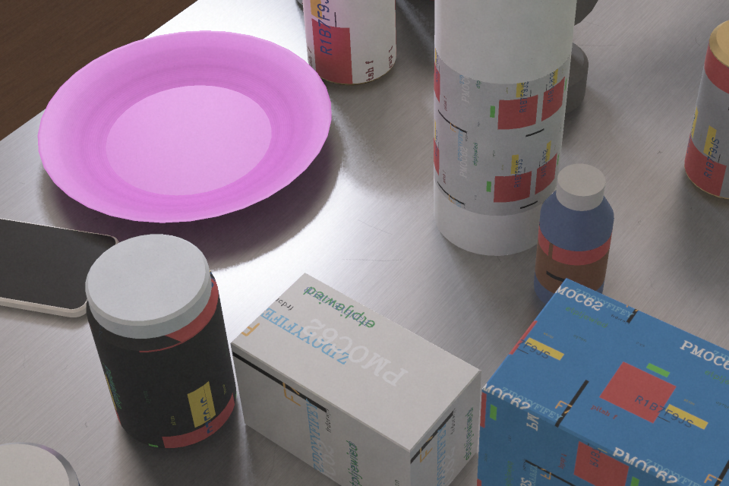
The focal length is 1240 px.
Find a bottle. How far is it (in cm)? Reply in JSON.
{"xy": [574, 232], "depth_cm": 78.6}
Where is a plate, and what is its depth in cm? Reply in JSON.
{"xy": [184, 126], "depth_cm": 98.0}
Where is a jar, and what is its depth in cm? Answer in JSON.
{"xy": [161, 339], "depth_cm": 69.7}
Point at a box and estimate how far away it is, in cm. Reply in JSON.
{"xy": [355, 391], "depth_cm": 69.6}
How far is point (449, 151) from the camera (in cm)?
82.8
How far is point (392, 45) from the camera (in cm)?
100.8
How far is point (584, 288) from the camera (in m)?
0.434
